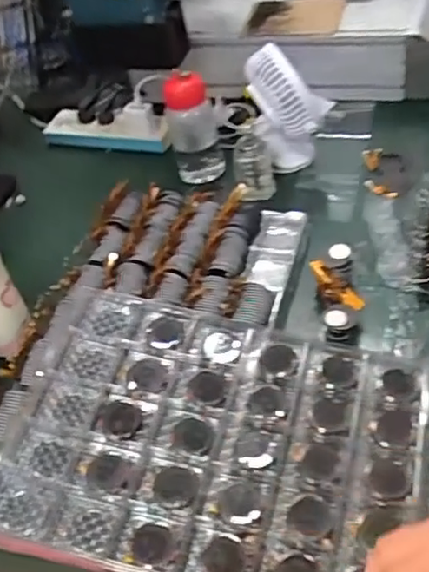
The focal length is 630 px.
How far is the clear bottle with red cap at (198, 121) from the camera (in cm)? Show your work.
Endpoints: (179, 71), (206, 184)
Real span ≈ 19.0 cm
Apparent span = sqrt((206 - 179)^2 + (184 - 71)^2) = 116 px
Distance from the camera = focal length * real span / apparent span = 630 * 19.0 / 116 = 103.2 cm
